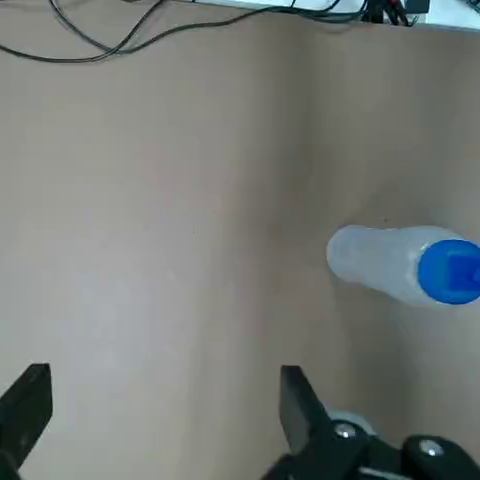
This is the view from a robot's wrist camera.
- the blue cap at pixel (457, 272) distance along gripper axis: 8.2 in
